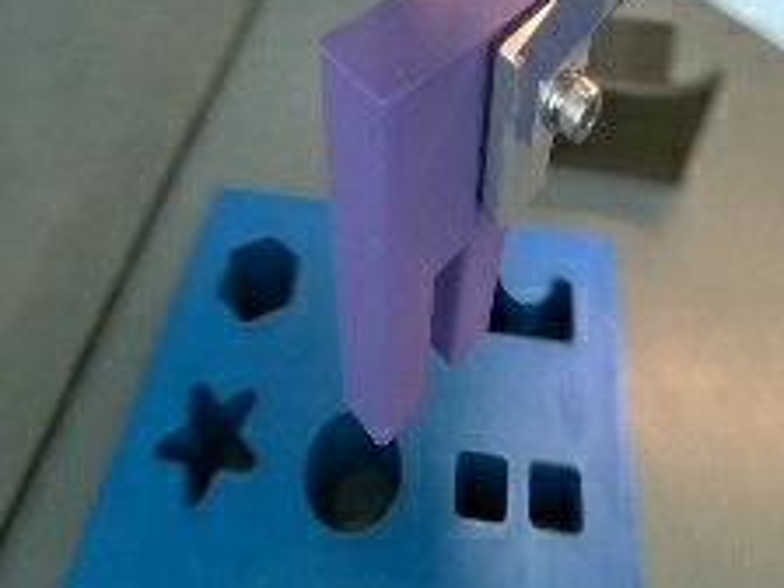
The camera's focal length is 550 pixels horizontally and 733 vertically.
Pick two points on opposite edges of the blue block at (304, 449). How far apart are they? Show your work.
True size ≈ 22.9 cm
Edge pixels: (117, 449), (624, 449)
Size in pixels = 624 − 117 = 507 px
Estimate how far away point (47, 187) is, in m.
0.307
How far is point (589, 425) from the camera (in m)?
0.256
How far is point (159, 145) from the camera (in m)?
0.389
